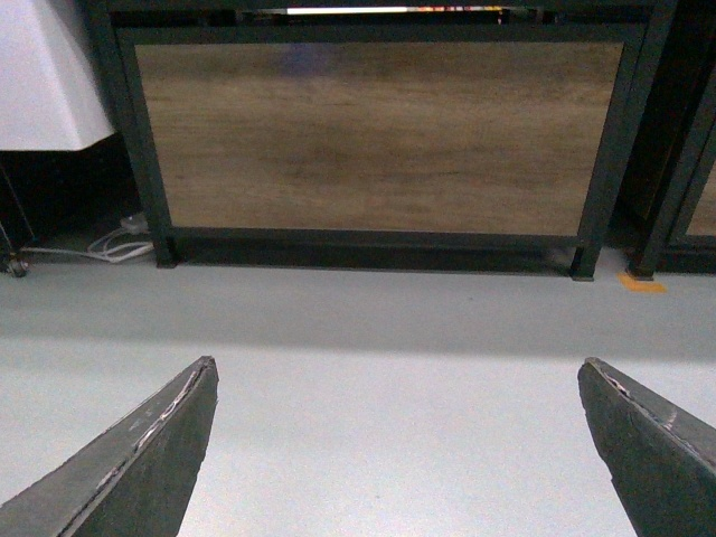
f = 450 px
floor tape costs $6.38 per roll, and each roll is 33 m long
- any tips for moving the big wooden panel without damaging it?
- lift it by the edges, don't drag it
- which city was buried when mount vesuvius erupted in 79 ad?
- pompeii was buried, along with nearby herculaneum.
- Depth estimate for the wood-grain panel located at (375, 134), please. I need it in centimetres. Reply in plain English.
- Approximately 94.8 centimeters.
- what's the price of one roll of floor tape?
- $6.38 per roll
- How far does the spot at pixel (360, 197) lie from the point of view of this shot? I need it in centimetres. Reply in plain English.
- 102.7 centimeters from the camera.
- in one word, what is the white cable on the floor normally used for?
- power
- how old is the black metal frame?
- i can't tell its age from the photo.
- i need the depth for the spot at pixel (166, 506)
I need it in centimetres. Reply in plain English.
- It's roughly 7.9 centimeters from the lens.
